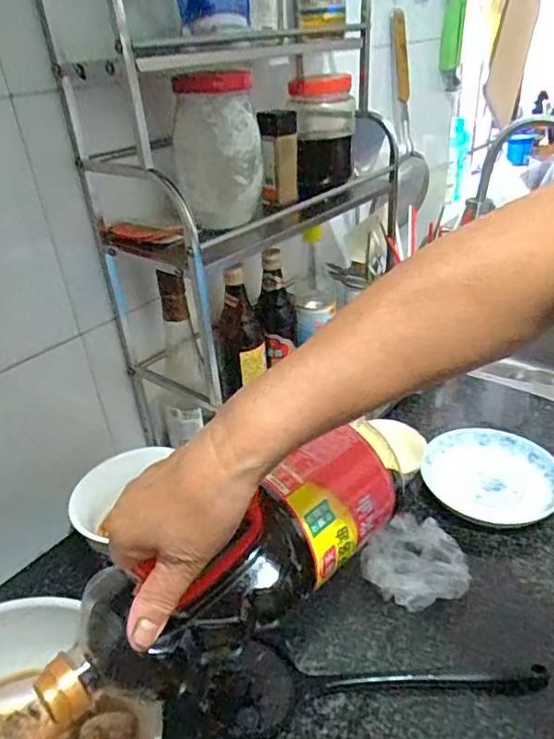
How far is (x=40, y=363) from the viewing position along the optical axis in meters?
0.646

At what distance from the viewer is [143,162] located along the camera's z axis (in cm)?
52.4

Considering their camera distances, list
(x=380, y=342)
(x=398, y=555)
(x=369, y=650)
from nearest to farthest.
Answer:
(x=380, y=342) → (x=369, y=650) → (x=398, y=555)

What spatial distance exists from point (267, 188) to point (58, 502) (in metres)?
0.487

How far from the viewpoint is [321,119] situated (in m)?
0.770

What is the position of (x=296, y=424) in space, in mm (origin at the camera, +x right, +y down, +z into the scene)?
(10, 29, 287)

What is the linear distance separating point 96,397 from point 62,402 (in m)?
0.042

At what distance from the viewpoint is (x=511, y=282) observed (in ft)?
0.929

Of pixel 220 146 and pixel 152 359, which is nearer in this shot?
pixel 220 146

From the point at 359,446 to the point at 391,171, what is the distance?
485 mm

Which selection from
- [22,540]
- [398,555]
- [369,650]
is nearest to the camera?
[369,650]

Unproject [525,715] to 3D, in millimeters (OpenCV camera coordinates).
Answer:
(220, 307, 488)

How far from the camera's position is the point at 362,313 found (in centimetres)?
29.5

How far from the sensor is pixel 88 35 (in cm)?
49.9

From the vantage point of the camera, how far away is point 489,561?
2.076 ft

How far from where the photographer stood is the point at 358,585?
24.24 inches

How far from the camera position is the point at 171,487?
296 mm

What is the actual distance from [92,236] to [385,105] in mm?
633

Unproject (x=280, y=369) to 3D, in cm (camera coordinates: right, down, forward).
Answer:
(0.2, 0.0, 29.6)

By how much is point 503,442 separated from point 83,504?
56.4 centimetres

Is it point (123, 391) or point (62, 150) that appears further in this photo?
point (123, 391)

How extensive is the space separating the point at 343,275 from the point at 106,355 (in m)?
0.435

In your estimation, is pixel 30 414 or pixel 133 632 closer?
pixel 133 632
